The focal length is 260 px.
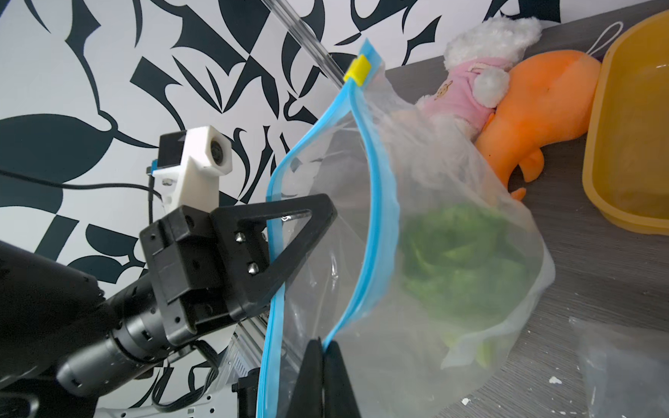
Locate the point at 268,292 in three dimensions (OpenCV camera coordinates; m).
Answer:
(-0.040, 0.047, 0.154)

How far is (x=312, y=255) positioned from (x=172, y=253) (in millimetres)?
81

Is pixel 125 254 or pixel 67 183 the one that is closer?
pixel 67 183

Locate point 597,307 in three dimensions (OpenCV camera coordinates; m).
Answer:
(0.303, 0.105, 0.301)

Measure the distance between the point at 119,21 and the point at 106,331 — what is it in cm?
57.6

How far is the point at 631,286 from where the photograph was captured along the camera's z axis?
0.953 feet

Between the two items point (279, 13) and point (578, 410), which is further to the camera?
point (279, 13)

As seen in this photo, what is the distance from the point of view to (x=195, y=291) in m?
0.138

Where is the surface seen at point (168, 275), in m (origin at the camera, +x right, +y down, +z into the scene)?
(-0.089, 0.033, 0.135)

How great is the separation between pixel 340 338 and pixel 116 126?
0.617m

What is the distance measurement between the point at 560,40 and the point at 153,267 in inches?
25.00

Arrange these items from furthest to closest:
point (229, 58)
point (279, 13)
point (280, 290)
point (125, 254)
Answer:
point (279, 13) > point (229, 58) > point (125, 254) > point (280, 290)

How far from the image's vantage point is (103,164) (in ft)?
1.627

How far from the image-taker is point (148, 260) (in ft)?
0.453

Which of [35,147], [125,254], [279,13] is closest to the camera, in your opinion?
[35,147]

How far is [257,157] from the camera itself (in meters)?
0.703

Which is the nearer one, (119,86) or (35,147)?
(35,147)

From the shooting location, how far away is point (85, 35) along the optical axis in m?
0.447

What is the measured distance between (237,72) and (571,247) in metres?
0.721

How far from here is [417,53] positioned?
646 millimetres

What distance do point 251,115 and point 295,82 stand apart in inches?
6.57

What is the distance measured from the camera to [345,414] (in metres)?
0.062

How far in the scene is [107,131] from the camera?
1.611ft
